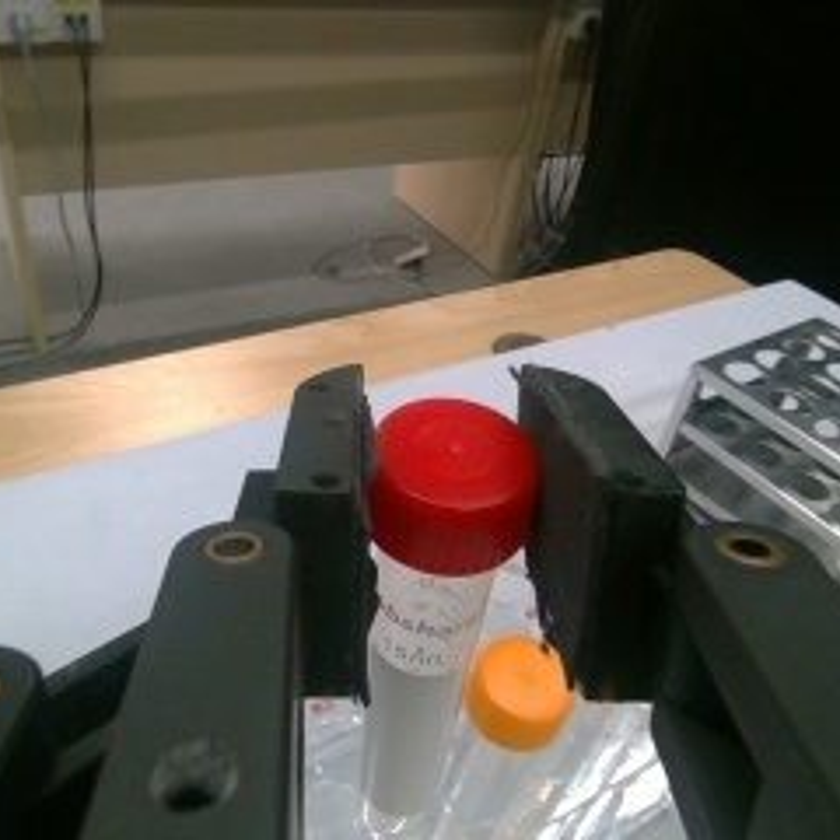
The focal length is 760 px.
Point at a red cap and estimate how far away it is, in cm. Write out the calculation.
Location: (453, 491)
Opposite edges: (442, 571), (465, 404)
Span in the image = √((465 − 442)² + (571 − 404)²) = 169 px
Actual span ≈ 2.2 cm
Distance = focal length × actual span ÷ span in the image = 760 × 2.2 ÷ 169 = 9.9 cm
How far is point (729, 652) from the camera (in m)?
0.060
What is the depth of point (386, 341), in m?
0.510
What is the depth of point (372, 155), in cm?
166.3
